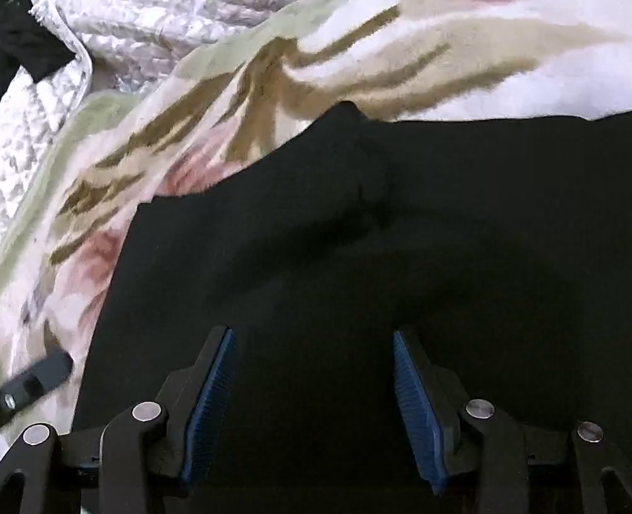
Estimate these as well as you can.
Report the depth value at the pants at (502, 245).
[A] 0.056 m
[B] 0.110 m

B

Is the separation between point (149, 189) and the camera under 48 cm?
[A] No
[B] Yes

B

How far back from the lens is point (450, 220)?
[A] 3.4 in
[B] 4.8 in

B

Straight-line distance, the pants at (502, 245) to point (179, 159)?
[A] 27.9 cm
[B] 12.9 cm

A

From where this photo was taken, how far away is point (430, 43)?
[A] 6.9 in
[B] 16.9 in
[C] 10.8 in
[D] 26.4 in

A

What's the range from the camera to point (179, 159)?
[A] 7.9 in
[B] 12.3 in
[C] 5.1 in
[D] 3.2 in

B

